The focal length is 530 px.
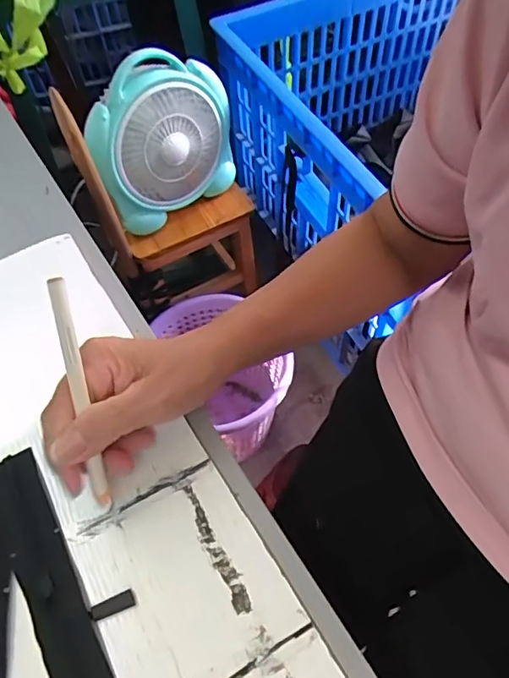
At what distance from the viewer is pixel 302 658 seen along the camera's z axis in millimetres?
288

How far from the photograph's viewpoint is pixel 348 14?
3.331 feet

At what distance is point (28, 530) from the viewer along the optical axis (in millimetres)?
325

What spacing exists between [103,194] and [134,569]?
1.982 feet

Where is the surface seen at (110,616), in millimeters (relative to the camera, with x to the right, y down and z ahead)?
(-81, 157, 300)

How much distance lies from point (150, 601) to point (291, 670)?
0.086 metres

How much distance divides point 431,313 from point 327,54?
0.846 meters

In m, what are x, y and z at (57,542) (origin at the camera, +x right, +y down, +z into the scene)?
(-0.119, 0.123, 0.321)

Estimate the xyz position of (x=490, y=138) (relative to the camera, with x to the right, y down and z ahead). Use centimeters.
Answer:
(11.3, -9.6, 25.5)

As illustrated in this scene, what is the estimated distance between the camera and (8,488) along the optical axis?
342 millimetres

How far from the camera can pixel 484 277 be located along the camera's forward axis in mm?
297

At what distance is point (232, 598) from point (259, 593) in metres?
0.016

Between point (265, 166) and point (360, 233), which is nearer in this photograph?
point (360, 233)

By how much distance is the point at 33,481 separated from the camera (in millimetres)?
346

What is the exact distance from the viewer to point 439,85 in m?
0.302

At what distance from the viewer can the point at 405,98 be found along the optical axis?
1.246 metres

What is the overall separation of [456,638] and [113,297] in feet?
1.334

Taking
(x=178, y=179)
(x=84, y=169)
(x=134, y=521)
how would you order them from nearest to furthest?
(x=134, y=521), (x=84, y=169), (x=178, y=179)

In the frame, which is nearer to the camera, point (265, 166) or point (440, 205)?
point (440, 205)

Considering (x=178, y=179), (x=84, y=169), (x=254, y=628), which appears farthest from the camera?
(x=178, y=179)

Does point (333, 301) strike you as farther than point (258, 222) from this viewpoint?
No

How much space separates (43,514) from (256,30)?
920 mm

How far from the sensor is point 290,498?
1.817ft
